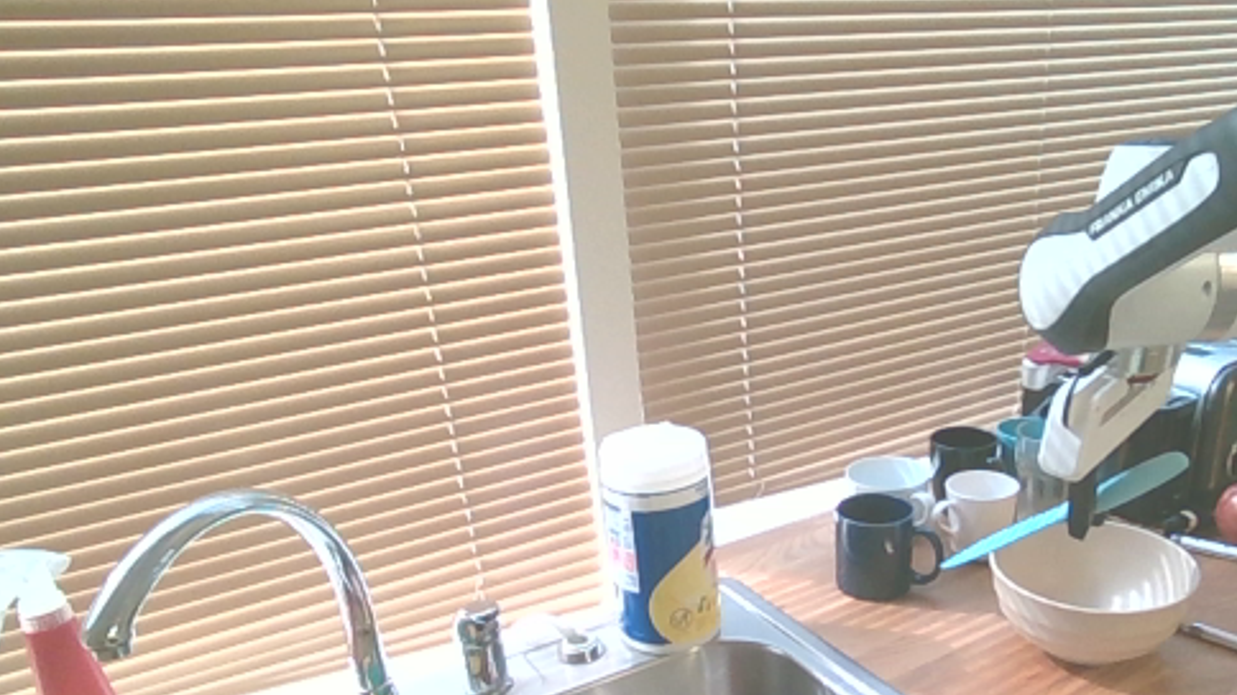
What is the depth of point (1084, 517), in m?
0.907
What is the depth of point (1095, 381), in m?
0.801
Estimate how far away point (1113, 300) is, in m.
0.650
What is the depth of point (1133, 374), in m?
0.807
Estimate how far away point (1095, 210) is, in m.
0.640
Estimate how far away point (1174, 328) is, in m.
0.689
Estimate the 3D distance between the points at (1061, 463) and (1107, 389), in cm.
6.8
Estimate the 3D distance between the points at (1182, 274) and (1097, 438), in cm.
18.2
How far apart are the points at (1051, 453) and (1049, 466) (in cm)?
1.2
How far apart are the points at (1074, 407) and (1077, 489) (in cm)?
13.0
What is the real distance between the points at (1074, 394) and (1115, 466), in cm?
15.2
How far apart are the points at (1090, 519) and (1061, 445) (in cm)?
13.4
